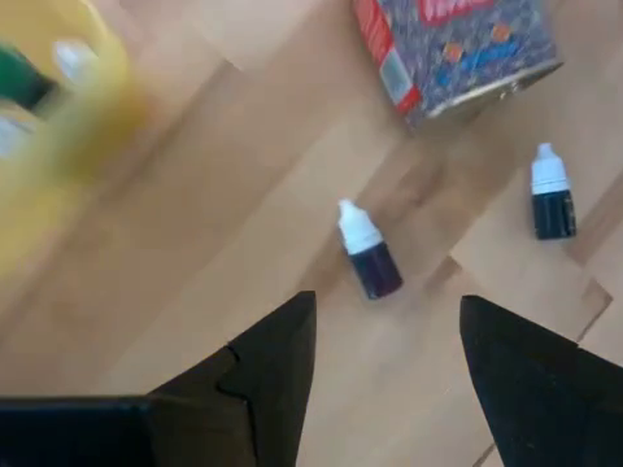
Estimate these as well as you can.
1. How far back from the spot at pixel [229, 387] is the spot at pixel [12, 305] along the optical axis? Don't use digits.
fourteen centimetres
2. What distance separates the spot at pixel [364, 235] from the camera? Don't use digits.
nineteen centimetres
3. What's the camera depth reading for the spot at pixel [44, 306]? Don't use digits.
twenty-one centimetres
4. dist the spot at pixel [179, 297] to the spot at pixel [162, 199]? Don't use digits.
five centimetres
